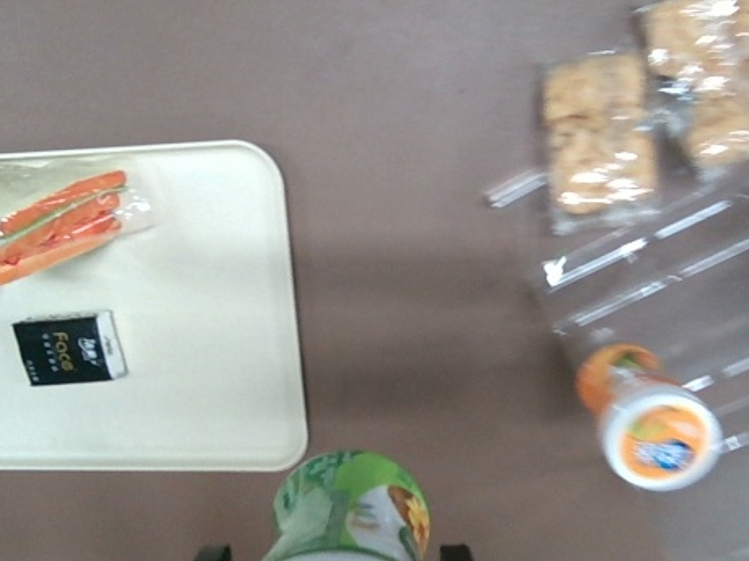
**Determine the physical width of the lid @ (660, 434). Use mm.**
55 millimetres

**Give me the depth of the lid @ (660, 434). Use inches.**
12.4 inches

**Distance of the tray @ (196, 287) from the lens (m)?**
0.492 metres

